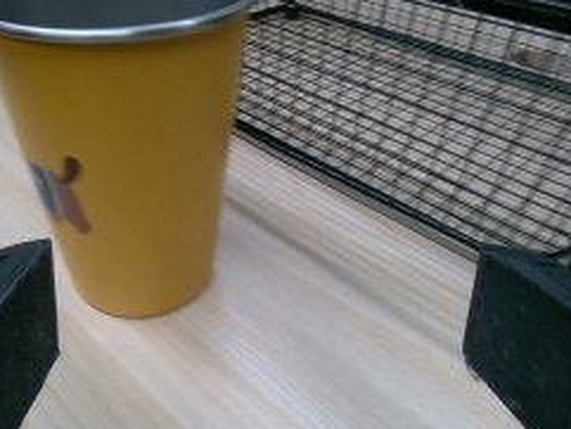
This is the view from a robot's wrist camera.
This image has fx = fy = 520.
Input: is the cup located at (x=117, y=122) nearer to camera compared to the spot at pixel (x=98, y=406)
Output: Yes
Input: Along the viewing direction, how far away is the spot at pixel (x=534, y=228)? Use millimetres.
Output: 259
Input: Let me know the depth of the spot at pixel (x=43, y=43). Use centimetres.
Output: 11.5
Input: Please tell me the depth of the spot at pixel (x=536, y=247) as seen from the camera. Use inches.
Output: 9.7
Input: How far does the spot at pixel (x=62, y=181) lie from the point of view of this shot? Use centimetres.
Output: 14.6
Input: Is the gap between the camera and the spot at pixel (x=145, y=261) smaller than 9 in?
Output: Yes
